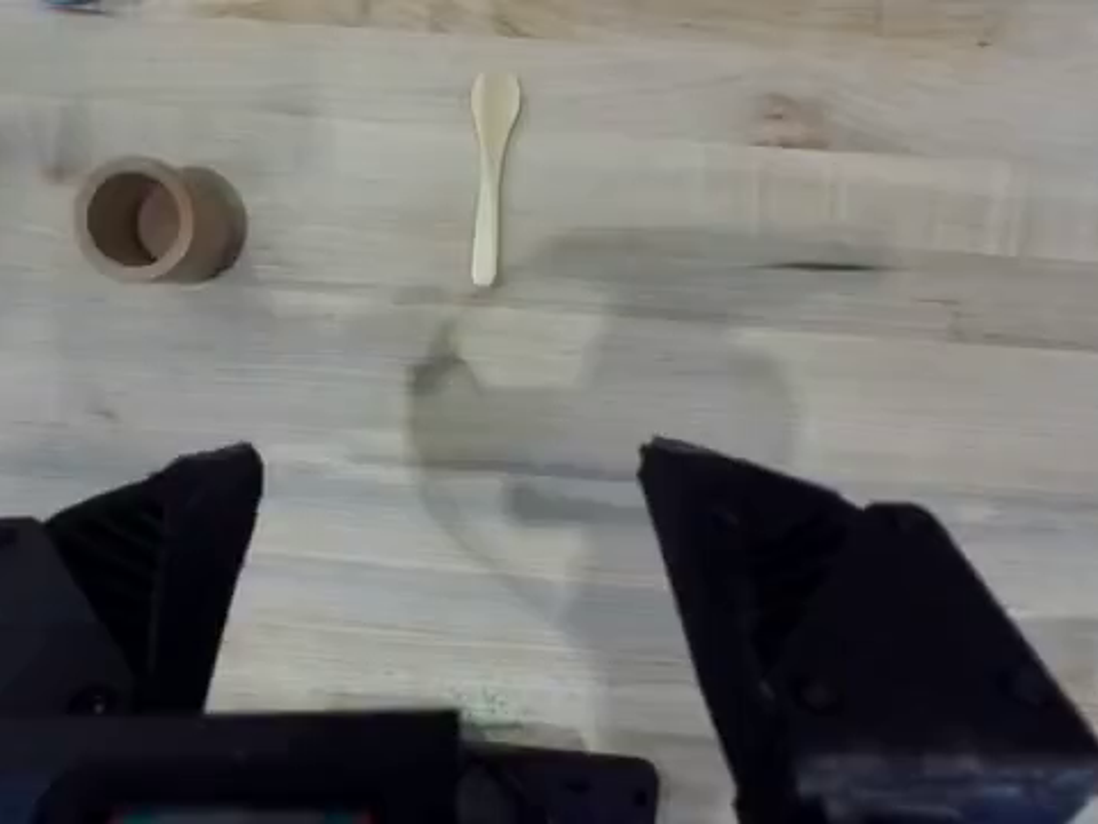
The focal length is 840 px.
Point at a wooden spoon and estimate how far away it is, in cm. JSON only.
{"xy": [497, 90], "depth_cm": 42.6}
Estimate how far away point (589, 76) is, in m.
0.425
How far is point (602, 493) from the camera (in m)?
0.451
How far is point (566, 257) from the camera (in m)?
0.436
